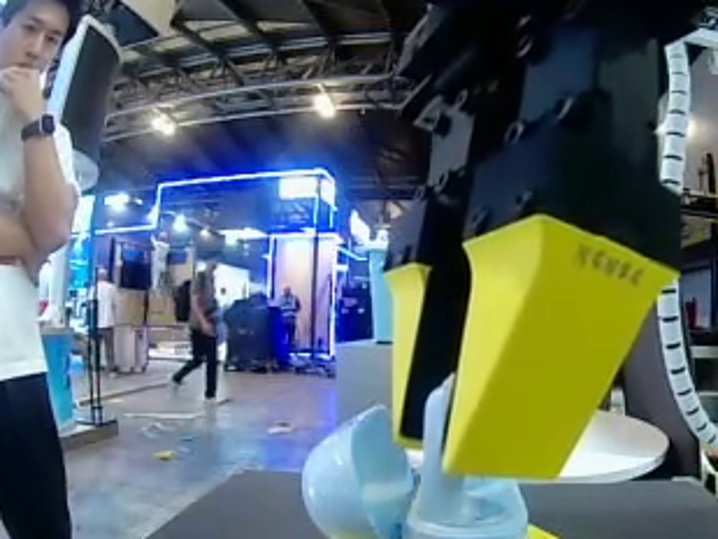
What's the camera's distance to point (166, 435)? Answer: 10.7 ft
Depth of point (156, 293) from the viewer? Answer: 21.7 ft
Which is the far one, point (556, 486) or point (94, 472)? Answer: point (94, 472)
Please compute the straight-line distance between point (166, 435) and point (156, 293). Answer: 12.3 ft
depth check: point (300, 80) vs point (119, 5), which is farther Answer: point (300, 80)
Point (112, 180): less than 9.6 ft from camera? True or false? Answer: false
